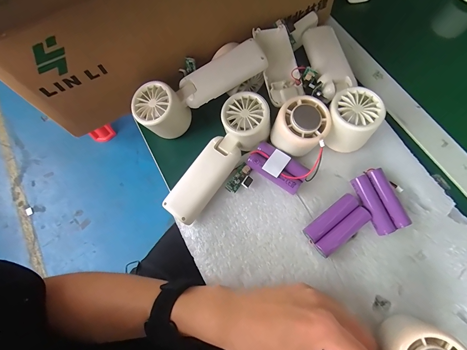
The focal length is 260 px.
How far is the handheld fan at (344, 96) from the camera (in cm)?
31.9
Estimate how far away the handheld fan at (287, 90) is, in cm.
30.9
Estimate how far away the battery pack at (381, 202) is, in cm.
28.2
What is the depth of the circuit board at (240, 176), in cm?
30.4
